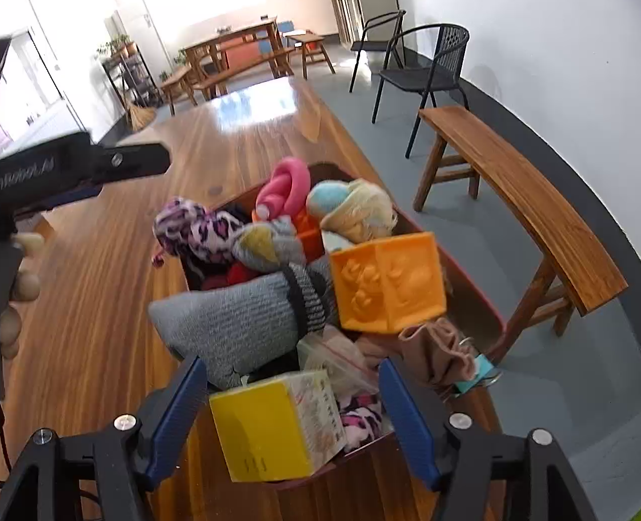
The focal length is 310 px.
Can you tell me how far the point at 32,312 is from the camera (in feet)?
1.11

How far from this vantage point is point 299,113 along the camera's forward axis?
0.55 m

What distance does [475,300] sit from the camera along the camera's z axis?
0.588 ft

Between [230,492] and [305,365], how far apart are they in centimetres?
13.3

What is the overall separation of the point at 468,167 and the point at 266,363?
156.1 centimetres

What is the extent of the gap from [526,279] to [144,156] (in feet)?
4.30

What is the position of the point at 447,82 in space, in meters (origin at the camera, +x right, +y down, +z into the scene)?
(0.719, -0.986, 1.409)

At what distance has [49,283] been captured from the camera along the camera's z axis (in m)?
0.38

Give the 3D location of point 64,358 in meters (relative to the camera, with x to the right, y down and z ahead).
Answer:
(-0.320, 0.120, 0.275)

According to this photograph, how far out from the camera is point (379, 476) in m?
0.18

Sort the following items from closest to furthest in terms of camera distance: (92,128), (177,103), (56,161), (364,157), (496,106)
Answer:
(56,161)
(364,157)
(496,106)
(92,128)
(177,103)

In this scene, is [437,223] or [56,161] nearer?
[56,161]

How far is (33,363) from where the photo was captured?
0.27m

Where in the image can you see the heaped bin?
(473, 298)

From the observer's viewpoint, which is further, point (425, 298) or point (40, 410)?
point (40, 410)

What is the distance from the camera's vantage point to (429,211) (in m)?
1.36

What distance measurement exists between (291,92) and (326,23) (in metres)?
4.08

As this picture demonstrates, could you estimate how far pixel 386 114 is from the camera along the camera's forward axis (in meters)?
2.02
